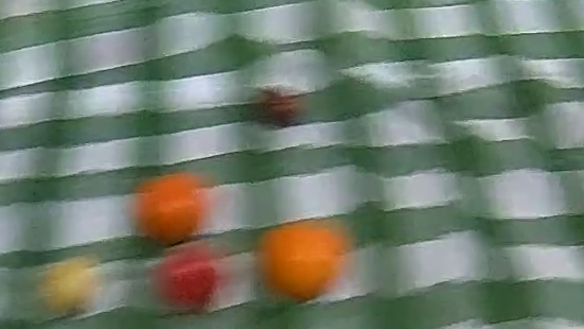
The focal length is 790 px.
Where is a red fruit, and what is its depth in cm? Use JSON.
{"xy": [190, 275], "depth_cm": 35.2}
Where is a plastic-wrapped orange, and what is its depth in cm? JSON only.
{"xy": [302, 256], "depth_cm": 35.9}
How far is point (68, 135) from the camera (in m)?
0.474
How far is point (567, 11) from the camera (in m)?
0.525
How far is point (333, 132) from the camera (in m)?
0.461
